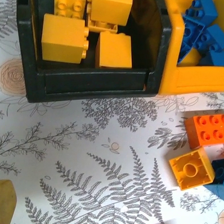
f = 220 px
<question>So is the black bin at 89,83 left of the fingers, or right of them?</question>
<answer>Left</answer>
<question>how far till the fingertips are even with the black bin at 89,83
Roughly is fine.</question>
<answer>~11 cm</answer>
